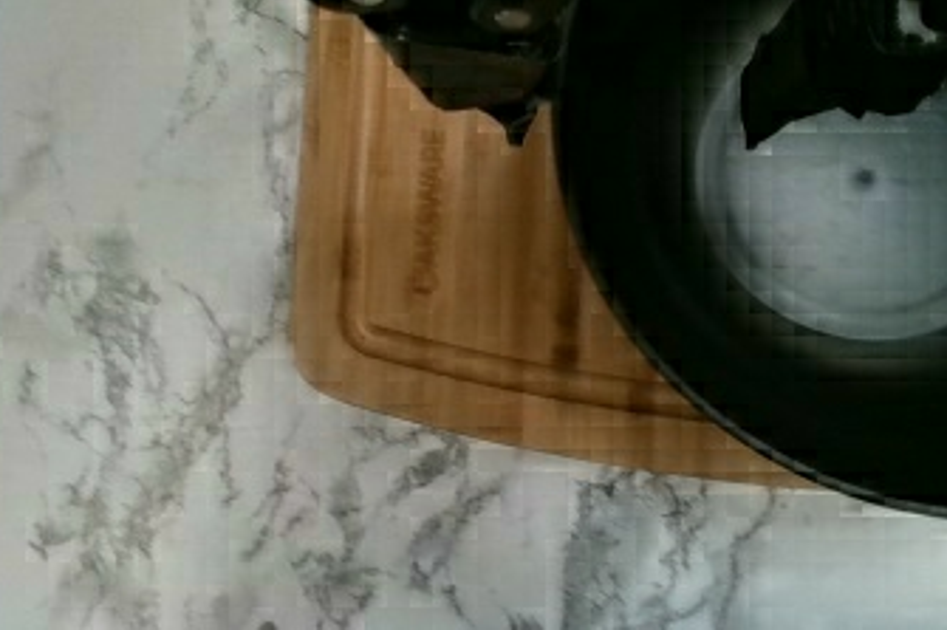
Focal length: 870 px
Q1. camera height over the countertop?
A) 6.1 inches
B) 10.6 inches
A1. B

